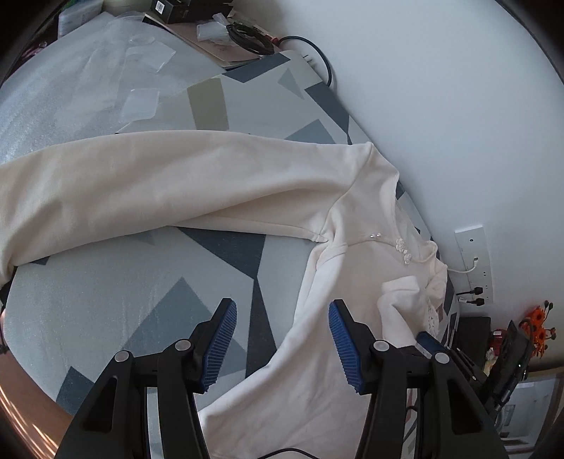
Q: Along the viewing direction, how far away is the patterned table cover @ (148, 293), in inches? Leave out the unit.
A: 5.4
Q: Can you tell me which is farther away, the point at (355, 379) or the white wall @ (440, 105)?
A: white wall @ (440, 105)
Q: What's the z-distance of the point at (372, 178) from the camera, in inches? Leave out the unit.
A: 11.8
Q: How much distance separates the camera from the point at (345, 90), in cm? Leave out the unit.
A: 33.7
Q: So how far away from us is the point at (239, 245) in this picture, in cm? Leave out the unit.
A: 18.8
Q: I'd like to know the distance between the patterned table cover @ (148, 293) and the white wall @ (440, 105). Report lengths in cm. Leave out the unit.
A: 51.3
